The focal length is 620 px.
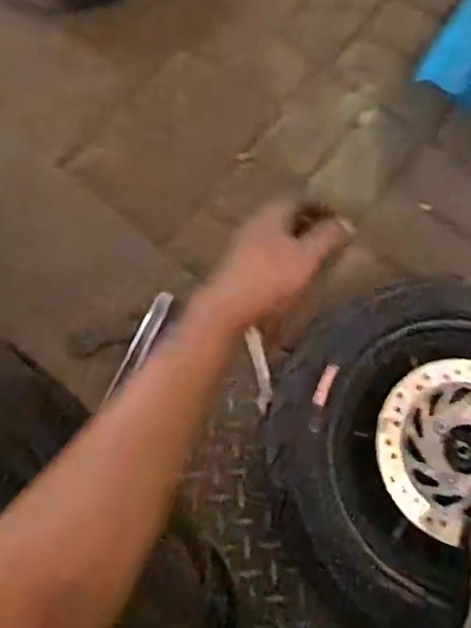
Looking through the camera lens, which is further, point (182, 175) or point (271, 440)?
point (182, 175)

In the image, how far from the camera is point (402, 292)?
84.0cm

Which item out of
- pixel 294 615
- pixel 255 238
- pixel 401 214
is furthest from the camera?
pixel 401 214

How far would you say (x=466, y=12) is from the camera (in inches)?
33.91

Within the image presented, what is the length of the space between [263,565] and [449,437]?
0.284m

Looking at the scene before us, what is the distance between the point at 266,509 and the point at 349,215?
1.406 feet

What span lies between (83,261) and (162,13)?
41.6 cm

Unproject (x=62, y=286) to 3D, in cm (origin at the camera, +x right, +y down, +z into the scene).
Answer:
(-27.4, -4.9, 101.2)

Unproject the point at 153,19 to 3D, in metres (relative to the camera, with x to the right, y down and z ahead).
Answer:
(-0.131, -0.474, 0.962)

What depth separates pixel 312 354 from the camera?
845 millimetres

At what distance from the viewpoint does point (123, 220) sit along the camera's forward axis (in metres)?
0.995

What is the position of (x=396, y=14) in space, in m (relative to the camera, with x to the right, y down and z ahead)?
(0.269, -0.501, 0.982)

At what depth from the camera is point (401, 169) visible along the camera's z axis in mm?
930

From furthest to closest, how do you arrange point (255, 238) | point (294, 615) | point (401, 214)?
point (401, 214) > point (294, 615) > point (255, 238)

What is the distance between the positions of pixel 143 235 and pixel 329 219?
1.792 ft

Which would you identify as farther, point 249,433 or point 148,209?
point 148,209

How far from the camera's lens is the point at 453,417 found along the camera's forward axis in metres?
0.762

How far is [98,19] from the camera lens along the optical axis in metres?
0.975

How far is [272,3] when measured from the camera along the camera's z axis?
0.980m

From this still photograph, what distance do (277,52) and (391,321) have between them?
0.473 meters

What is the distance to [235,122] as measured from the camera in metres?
0.949

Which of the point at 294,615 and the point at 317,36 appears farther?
the point at 317,36

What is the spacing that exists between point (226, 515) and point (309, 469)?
0.121 meters
